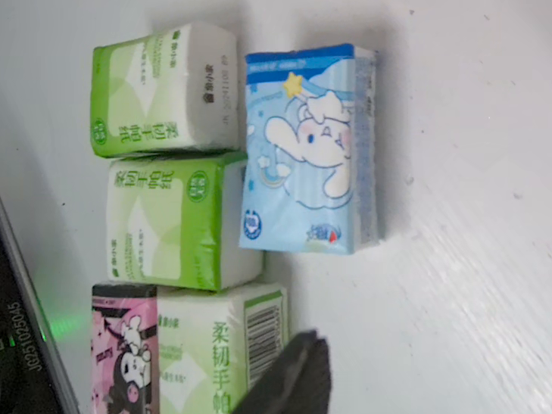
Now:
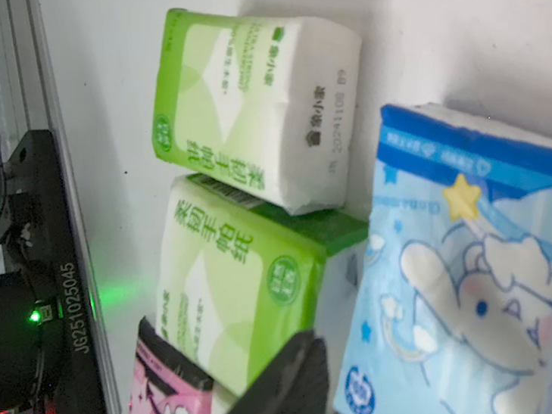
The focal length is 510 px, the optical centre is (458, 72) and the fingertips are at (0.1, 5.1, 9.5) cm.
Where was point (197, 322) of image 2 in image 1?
[139, 246]
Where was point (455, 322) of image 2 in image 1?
[298, 152]
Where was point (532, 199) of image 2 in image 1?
[328, 71]
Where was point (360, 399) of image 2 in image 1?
[253, 227]
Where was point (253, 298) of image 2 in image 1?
[178, 208]
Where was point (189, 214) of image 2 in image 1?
[126, 177]
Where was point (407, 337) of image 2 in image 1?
[273, 173]
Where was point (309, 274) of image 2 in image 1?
[214, 175]
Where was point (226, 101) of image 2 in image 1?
[144, 88]
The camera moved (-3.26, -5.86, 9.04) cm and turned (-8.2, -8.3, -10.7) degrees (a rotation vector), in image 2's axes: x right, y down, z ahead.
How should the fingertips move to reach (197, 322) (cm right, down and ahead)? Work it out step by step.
Match in image 1: (139, 246)
Lens distortion: small
Corrected for the turn = (139, 246) rotated by (8.2, 8.3, 10.7) degrees = (224, 110)
Disparity in y = 110 − 322 = -212 px
Pixels from centre = 110 − 72 = 38 px
Depth = (focal length × move down − pixels from centre × move ahead) ÷ disparity = (510 × (-5.86) − 38 × 9.04) ÷ (-212) = (-2988.6 − 343.52) ÷ (-212) = -3332.12 ÷ (-212) = 15.7 cm
Right of the camera ≈ -8.1 cm
Down from the camera ≈ 7.2 cm
Offset = (right, down, depth) − fingertips = (-8.1, 7.2, 15.7) − (0.1, 5.1, 9.5) = (-8.2, 2.1, 6.2) cm
If I closed now, would that point be between the fingertips? no
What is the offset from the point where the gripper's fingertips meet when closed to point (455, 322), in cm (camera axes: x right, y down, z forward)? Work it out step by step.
Match in image 1: (298, 152)
Lens distortion: small
Corrected for the turn = (298, 152) rotated by (8.2, 8.3, 10.7) degrees = (372, 54)
Disparity in y = 54 − 322 = -268 px
Pixels from centre = 54 − 72 = -18 px
Depth = (focal length × move down − pixels from centre × move ahead) ÷ disparity = (510 × (-5.86) − (-18) × 9.04) ÷ (-268) = (-2988.6 − (-162.72)) ÷ (-268) = -2825.88 ÷ (-268) = 10.5 cm
Right of the camera ≈ -0.1 cm
Down from the camera ≈ 4.9 cm
Offset = (right, down, depth) − fingertips = (-0.1, 4.9, 10.5) − (0.1, 5.1, 9.5) = (-0.2, -0.2, 1.0) cm
If I closed now, would that point be between the fingertips? maybe
